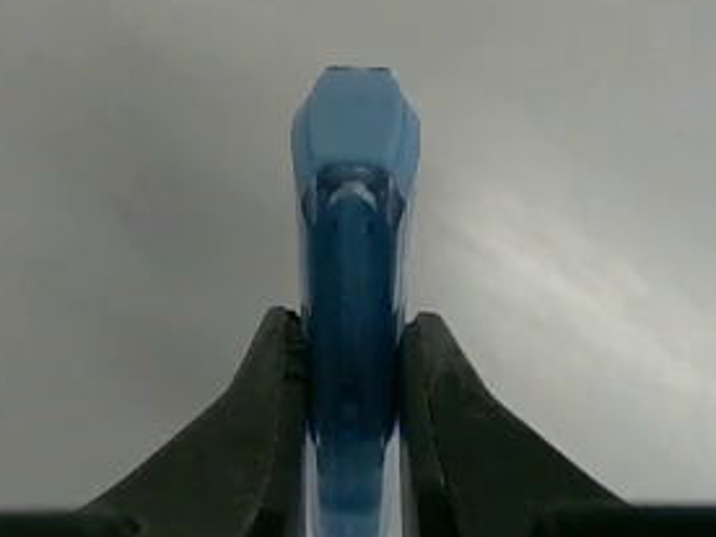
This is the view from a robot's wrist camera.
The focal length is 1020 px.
Q: how far away is the blue stick at x=359, y=219 from the camera in this shot
A: 11.0 cm from the camera.
Q: Where along the depth axis is the surface at x=540, y=260, counting from the camera?
A: It's about 28.0 cm away.
Q: Do you think the surface at x=481, y=320 or the surface at x=214, y=465 is closer to the camera?
A: It's the surface at x=214, y=465.
Q: Tell me the distance between the surface at x=652, y=489 and the blue stick at x=359, y=219.
A: I'd say 20.1 cm.
Q: Guess how far the surface at x=455, y=221 is from the lens.
A: I'd say 28.1 cm.
